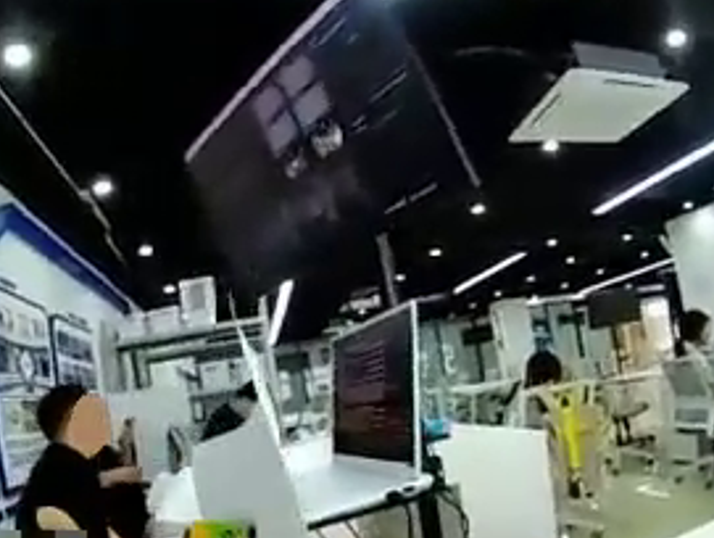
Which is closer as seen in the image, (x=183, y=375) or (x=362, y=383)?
(x=362, y=383)

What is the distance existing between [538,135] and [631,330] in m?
2.59

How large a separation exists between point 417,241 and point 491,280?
0.82 metres

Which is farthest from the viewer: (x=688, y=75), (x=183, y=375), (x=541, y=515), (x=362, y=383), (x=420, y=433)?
(x=183, y=375)

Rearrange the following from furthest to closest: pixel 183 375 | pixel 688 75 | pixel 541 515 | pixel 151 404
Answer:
pixel 183 375
pixel 151 404
pixel 688 75
pixel 541 515

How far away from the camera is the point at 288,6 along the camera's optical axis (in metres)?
2.51

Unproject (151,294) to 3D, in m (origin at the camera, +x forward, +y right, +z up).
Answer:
(5.208, -2.009, -0.195)

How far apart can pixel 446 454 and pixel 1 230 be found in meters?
2.67

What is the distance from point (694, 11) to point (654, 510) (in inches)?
118.60

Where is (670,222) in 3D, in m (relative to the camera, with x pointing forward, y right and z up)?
(5.403, 3.405, 0.664)

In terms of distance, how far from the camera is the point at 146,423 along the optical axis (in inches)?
164.49

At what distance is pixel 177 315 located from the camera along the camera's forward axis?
4.82 meters

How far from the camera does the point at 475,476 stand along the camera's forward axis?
6.344 feet

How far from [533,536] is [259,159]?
171.2 cm

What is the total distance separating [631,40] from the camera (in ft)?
9.52

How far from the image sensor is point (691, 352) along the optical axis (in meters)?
3.04

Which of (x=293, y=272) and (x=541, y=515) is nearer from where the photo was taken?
(x=293, y=272)

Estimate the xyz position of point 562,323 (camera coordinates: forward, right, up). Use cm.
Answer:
(517.3, 201.2, -46.3)

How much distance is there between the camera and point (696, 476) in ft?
10.41

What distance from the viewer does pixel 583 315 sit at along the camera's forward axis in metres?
5.19

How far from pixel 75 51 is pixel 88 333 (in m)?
2.38

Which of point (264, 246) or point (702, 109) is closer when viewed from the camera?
point (264, 246)

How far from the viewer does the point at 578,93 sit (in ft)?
9.72
